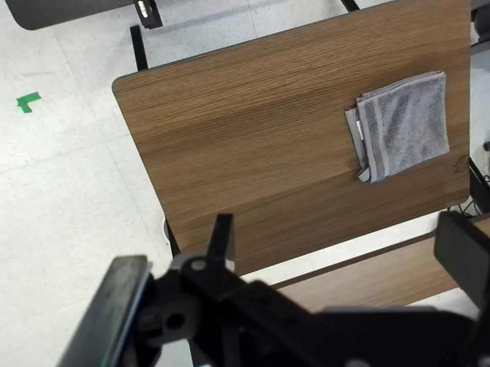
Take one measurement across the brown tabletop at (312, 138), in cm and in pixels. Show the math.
Physical size ~ 65.6 cm
Edge pixels: (152, 184), (468, 95)
Apparent size = sqrt((468 - 152)**2 + (184 - 95)**2) = 328 px
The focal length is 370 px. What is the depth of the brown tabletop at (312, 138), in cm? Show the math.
Distance = focal length * physical size / apparent size = 370 * 65.6 / 328 = 74.0 cm
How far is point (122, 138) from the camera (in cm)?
130.4
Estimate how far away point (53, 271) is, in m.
1.47
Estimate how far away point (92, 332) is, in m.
0.09
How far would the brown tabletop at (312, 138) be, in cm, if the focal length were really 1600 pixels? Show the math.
Distance = focal length * physical size / apparent size = 1600 * 65.6 / 328 = 320.0 cm
